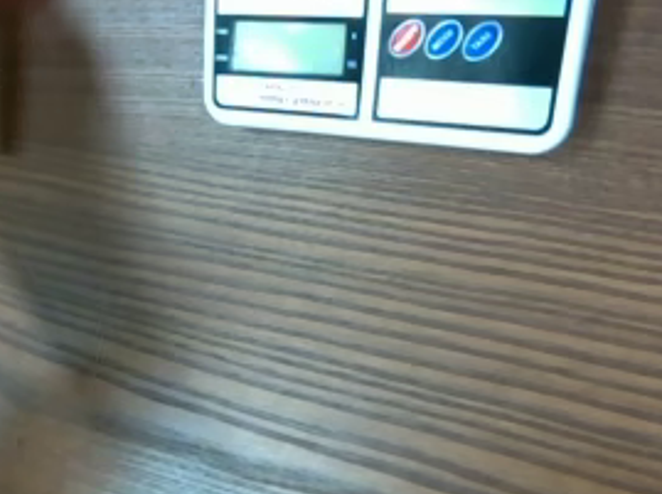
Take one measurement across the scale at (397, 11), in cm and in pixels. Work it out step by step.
Real size ≈ 15.0 cm
Opposite edges: (208, 14), (590, 23)
Size in the image = sqrt((590 - 208)^2 + (23 - 14)^2) = 382 px
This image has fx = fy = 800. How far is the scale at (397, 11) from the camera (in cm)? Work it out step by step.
Distance = focal length * real size / size in the image = 800 * 15.0 / 382 = 31.4 cm
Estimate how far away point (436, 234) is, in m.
0.324
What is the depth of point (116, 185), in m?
0.397
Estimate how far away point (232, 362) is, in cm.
38.2
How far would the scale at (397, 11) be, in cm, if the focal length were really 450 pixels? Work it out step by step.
Distance = focal length * real size / size in the image = 450 * 15.0 / 382 = 17.7 cm
